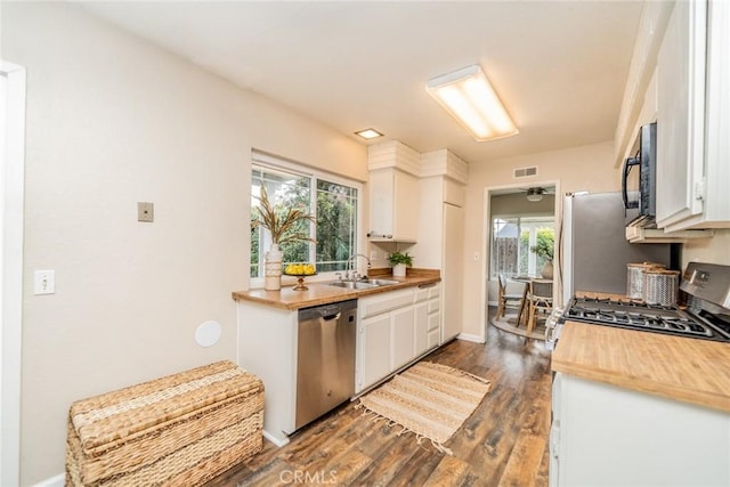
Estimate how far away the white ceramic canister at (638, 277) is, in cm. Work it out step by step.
Endpoints: (626, 267), (664, 267)
True size ≈ 26.1 cm
Size in pixels = 664 - 626 = 38 px
Focal length ≈ 310 px
Depth = focal length · true size / size in pixels = 310 · 26.1 / 38 = 212.9 cm
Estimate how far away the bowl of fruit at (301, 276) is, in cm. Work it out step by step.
Endpoints: (283, 273), (316, 273)
True size ≈ 28.2 cm
Size in pixels = 316 - 283 = 33 px
Depth = focal length · true size / size in pixels = 310 · 28.2 / 33 = 264.9 cm
